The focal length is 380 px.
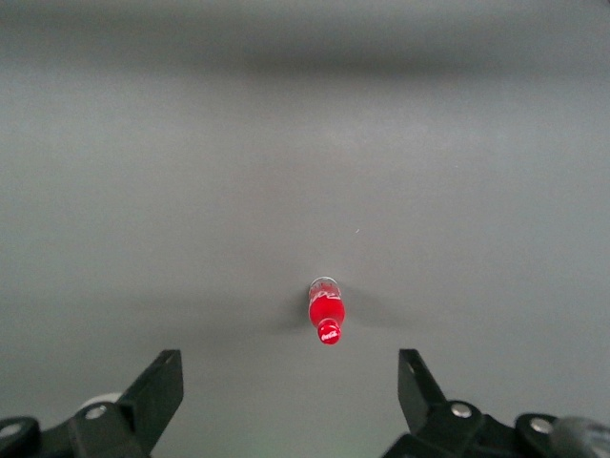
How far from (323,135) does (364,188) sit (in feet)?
0.357

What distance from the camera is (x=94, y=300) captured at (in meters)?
0.645

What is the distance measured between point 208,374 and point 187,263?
202mm

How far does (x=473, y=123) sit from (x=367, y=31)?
220 mm

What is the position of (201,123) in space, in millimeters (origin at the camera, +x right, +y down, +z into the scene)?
(-174, -163, 602)

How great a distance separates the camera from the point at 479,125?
60.4 cm

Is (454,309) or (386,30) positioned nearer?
(386,30)

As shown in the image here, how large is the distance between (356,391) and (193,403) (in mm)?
293

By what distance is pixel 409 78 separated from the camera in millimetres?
595

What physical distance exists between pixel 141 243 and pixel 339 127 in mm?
378

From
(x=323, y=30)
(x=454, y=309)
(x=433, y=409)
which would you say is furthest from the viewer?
(x=454, y=309)

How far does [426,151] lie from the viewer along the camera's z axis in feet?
2.003

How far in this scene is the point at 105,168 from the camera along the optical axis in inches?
24.08

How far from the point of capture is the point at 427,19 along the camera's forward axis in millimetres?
580

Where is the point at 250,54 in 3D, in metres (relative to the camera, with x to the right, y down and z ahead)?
(-0.094, -0.265, 0.586)

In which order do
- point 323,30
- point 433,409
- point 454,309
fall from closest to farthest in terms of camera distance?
point 433,409
point 323,30
point 454,309

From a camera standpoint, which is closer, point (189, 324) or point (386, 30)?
point (386, 30)

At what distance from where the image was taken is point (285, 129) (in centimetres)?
60.6

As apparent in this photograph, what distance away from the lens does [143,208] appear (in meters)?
0.621

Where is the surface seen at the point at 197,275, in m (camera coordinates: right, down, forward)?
(-0.190, 0.083, 0.636)

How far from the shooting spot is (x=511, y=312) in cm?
65.2

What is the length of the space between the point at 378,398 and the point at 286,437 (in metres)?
0.184
